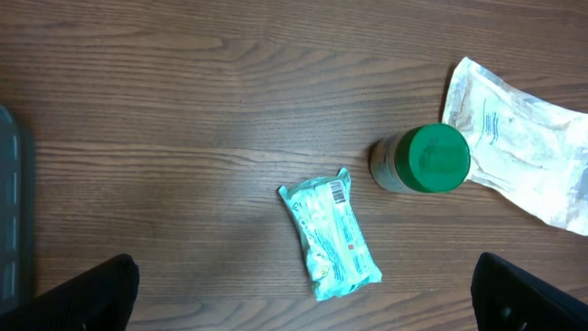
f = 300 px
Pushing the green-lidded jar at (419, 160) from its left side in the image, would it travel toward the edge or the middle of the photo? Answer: the edge
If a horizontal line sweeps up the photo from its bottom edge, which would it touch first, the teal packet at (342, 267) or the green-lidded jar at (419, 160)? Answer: the teal packet
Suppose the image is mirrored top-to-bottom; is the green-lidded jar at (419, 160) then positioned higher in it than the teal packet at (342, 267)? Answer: no
